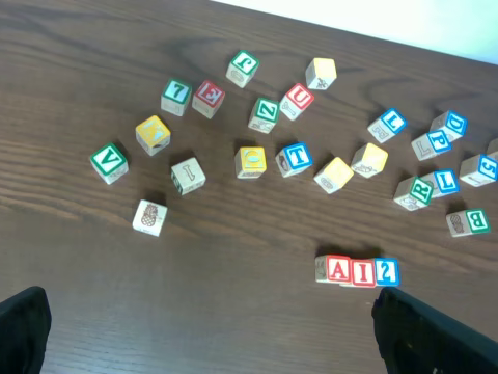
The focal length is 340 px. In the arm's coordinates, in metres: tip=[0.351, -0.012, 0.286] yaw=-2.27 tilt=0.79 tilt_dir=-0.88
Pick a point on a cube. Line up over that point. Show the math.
Cube: pixel (297, 99)
Going straight down, the gripper lands at: (159, 300)
Offset right in the picture ~ 0.162 m
Offset up in the picture ~ 0.247 m
Picture right, in the arm's axes = (cos(yaw), sin(yaw)) = (cos(-2.27), sin(-2.27)) = (-0.644, -0.765)
Picture up, in the arm's axes = (-sin(yaw), cos(yaw)) = (0.765, -0.644)
Move = offset right * picture right + offset up * picture up = 0.162 * (-0.644, -0.765) + 0.247 * (0.765, -0.644) = (0.085, -0.283) m
Goal = tip + move = (0.351, -0.012) + (0.085, -0.283) = (0.436, -0.295) m
Length of the move = sqrt(0.085**2 + (-0.283)**2) = 0.295 m
Already lined up (within 0.02 m)? 0.295 >= 0.02, so no
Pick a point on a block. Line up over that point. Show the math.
Block: pixel (189, 178)
Going straight down, the gripper lands at: (159, 300)
Offset right in the picture ~ 0.025 m
Offset up in the picture ~ 0.132 m
Picture right, in the arm's axes = (cos(yaw), sin(yaw)) = (cos(-2.27), sin(-2.27)) = (-0.644, -0.765)
Picture up, in the arm's axes = (-sin(yaw), cos(yaw)) = (0.765, -0.644)
Move = offset right * picture right + offset up * picture up = 0.025 * (-0.644, -0.765) + 0.132 * (0.765, -0.644) = (0.085, -0.104) m
Goal = tip + move = (0.351, -0.012) + (0.085, -0.104) = (0.436, -0.116) m
Length of the move = sqrt(0.085**2 + (-0.104)**2) = 0.134 m
Already lined up (within 0.02 m)? 0.134 >= 0.02, so no
